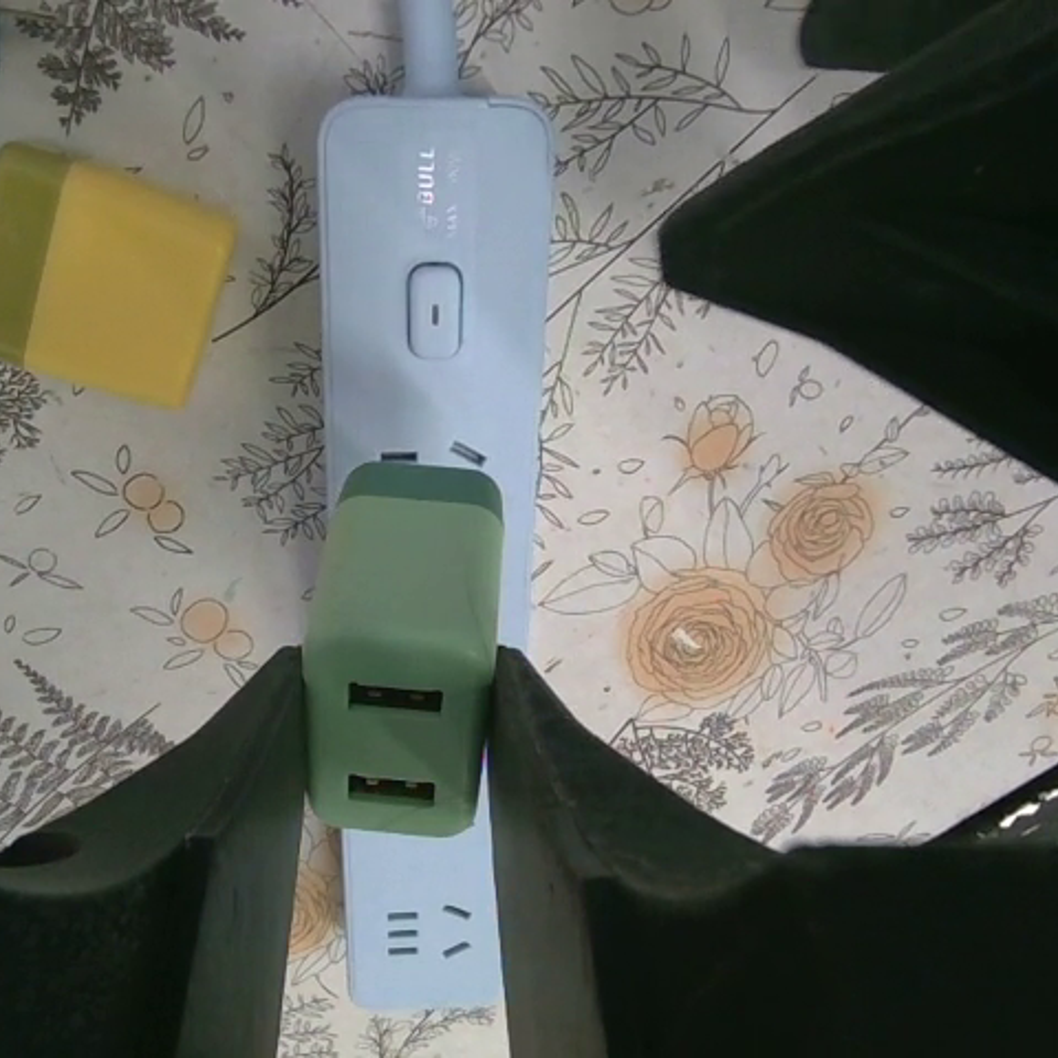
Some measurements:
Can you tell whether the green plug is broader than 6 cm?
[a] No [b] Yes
[a] No

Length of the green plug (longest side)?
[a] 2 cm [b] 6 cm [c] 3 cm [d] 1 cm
[b] 6 cm

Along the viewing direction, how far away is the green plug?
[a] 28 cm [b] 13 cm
[b] 13 cm

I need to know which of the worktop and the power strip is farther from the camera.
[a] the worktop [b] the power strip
[a] the worktop

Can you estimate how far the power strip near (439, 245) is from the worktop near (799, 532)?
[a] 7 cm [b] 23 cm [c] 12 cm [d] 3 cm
[c] 12 cm

